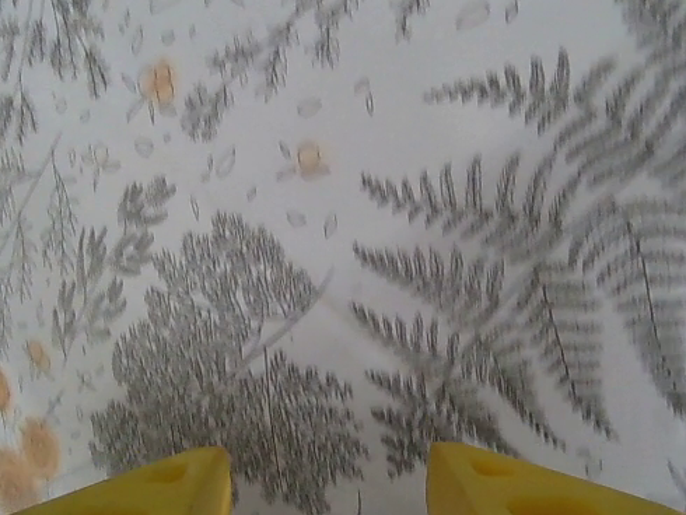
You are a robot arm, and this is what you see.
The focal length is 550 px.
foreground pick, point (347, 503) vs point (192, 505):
point (192, 505)
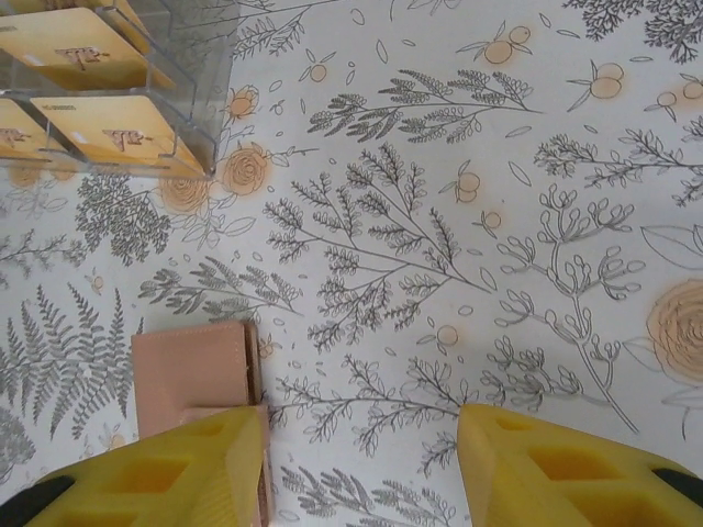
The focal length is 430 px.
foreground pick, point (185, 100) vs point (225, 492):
point (225, 492)
